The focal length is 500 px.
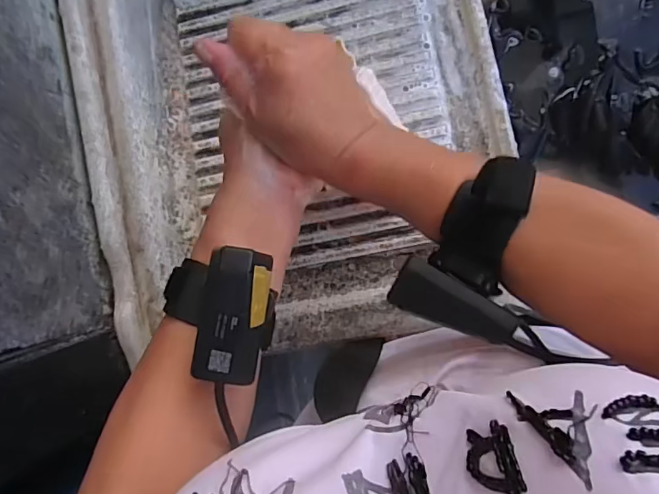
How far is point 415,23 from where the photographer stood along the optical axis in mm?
475

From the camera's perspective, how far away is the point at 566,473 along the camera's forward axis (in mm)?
152

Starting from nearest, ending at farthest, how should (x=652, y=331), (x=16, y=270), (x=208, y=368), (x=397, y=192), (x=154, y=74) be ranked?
1. (x=652, y=331)
2. (x=208, y=368)
3. (x=397, y=192)
4. (x=16, y=270)
5. (x=154, y=74)

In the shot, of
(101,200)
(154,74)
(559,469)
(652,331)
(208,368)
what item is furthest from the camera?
(154,74)

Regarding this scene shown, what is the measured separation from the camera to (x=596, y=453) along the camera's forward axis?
150 mm

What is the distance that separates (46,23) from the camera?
0.441 metres

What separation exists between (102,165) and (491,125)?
0.360m

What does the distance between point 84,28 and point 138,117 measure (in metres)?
0.094

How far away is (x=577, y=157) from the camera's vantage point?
0.531 metres

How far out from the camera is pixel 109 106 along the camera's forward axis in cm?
46.4

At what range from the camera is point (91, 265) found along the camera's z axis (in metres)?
0.451

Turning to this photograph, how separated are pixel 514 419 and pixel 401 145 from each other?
165 millimetres

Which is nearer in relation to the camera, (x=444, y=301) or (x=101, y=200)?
(x=444, y=301)

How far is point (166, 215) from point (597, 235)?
1.269 ft

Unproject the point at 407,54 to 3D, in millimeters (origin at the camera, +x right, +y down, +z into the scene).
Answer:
(75, -187, 473)

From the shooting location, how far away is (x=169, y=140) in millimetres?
505

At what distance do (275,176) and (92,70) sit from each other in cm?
26.5

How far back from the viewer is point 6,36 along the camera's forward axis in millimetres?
388

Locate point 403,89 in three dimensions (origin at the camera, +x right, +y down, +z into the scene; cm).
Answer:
(7.0, -15.0, 46.7)

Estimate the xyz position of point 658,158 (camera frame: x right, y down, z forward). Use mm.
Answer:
(345, -94, 524)

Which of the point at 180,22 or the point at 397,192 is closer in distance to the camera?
the point at 397,192

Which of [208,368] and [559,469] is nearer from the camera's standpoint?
[559,469]

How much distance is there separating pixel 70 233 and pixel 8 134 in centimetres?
9.5
